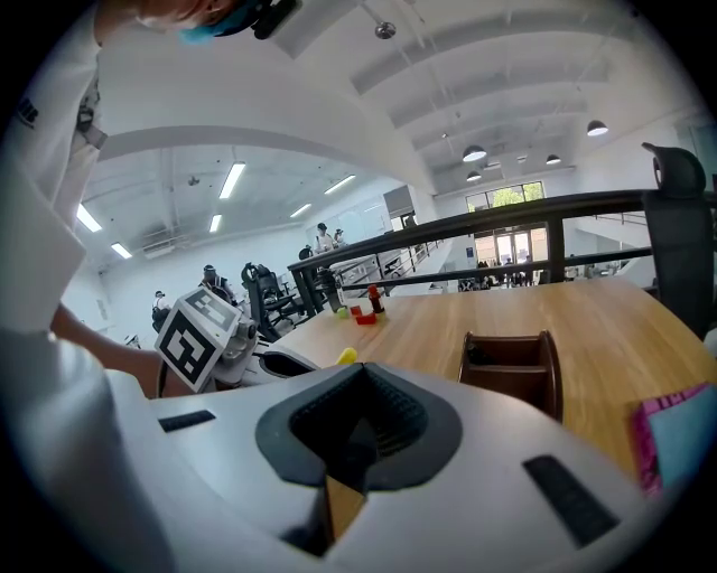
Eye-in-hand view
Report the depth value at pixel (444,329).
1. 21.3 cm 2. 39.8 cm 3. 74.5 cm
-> 2
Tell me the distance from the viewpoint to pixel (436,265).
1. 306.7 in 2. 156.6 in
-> 2
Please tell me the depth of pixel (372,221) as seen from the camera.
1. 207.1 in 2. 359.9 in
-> 1
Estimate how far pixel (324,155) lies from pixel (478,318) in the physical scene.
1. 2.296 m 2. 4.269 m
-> 1
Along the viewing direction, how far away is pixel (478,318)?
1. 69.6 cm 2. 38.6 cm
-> 2
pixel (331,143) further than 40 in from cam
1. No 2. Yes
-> 2
